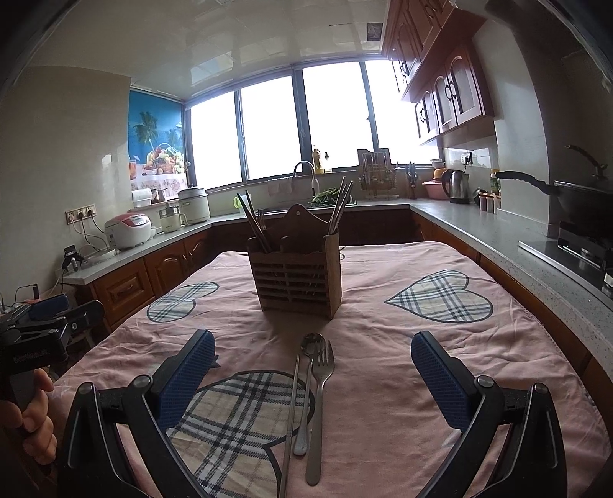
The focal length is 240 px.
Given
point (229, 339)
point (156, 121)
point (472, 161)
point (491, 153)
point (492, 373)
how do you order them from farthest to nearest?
1. point (156, 121)
2. point (472, 161)
3. point (491, 153)
4. point (229, 339)
5. point (492, 373)

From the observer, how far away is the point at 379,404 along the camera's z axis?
0.685ft

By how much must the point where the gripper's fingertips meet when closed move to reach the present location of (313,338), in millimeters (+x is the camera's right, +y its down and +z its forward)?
(1, 67, 187)

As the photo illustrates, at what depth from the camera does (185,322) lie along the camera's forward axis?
404 millimetres

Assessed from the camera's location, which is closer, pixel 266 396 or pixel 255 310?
pixel 266 396

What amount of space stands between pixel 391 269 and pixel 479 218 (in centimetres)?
59.4

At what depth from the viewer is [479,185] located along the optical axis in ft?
4.097

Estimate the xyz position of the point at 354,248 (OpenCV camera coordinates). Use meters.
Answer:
(0.139, -0.045, 0.747)

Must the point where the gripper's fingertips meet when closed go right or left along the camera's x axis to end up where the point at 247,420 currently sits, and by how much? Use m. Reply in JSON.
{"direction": "left", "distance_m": 0.070}

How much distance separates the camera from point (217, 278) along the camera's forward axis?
62.1 cm

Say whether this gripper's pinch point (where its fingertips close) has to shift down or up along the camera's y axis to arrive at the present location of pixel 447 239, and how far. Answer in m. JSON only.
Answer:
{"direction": "up", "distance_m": 0.125}

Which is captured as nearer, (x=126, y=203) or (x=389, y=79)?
(x=126, y=203)

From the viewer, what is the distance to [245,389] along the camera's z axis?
0.817ft

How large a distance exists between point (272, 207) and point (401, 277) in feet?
5.897

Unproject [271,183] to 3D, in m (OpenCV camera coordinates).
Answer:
(-0.366, -0.727, 2.064)

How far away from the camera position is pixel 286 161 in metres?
2.195

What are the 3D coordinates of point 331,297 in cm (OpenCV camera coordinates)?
(3.3, 5.7, 38.6)

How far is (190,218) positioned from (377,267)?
1670 mm

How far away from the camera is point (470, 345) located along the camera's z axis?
25.1 centimetres

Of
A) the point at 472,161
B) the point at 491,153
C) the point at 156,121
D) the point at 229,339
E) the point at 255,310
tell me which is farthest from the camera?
the point at 156,121

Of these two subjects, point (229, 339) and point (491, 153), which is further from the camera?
point (491, 153)

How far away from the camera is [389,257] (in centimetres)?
63.5

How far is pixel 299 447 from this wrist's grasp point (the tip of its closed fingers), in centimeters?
14.4

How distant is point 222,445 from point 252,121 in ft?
8.572

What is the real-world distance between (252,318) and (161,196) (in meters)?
2.031

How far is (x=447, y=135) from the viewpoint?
1.196 meters

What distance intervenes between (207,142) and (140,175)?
0.935 metres
